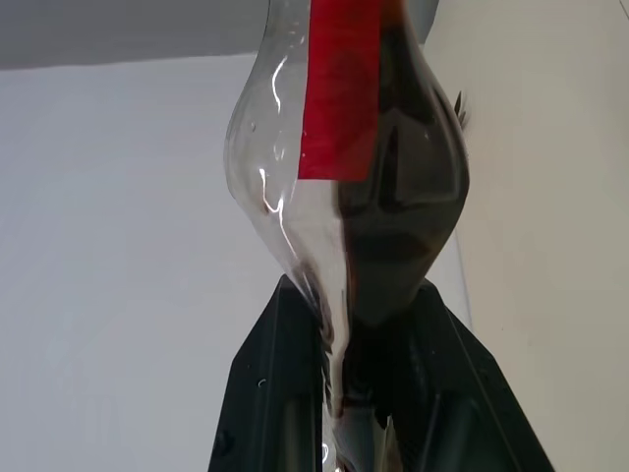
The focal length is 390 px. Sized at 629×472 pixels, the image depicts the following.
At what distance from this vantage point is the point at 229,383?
0.206 ft

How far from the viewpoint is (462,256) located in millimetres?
513

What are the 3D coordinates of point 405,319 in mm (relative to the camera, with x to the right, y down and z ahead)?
(17, 15, 72)

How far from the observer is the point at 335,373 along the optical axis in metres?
0.07

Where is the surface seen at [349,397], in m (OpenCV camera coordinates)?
(0.007, 0.031, 0.075)

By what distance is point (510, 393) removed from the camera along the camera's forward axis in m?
0.06

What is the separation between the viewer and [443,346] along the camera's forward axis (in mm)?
65

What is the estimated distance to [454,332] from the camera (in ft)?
0.22

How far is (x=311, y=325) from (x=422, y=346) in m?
0.02

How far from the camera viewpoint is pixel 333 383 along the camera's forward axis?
0.242 feet

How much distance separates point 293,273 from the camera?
0.224 feet

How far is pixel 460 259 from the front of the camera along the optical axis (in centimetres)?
52.1

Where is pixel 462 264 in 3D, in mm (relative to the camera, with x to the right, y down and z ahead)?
(196, 34, 514)
